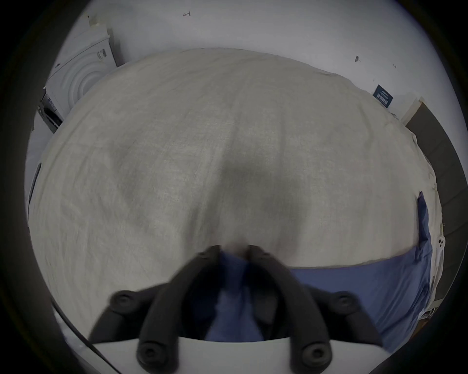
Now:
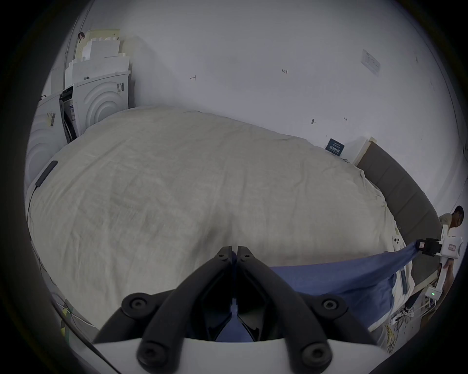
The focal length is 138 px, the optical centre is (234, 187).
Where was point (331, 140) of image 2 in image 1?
[379, 87]
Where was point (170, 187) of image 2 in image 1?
[120, 167]
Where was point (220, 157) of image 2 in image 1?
[229, 88]
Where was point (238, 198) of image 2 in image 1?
[273, 177]
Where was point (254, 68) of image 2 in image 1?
out of view
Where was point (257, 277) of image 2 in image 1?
on the gripper
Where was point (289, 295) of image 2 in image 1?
on the gripper
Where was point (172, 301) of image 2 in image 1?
on the gripper
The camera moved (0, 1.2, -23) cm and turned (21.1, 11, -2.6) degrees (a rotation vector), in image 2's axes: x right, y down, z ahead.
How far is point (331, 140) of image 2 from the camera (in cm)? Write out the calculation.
In image 1: (379, 87)
Lens distortion: too large to triangulate
Estimated depth ~ 94.5 cm
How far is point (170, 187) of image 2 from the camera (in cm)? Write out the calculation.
In image 1: (120, 167)
Lens distortion: too large to triangulate
Estimated depth ~ 33.5 cm
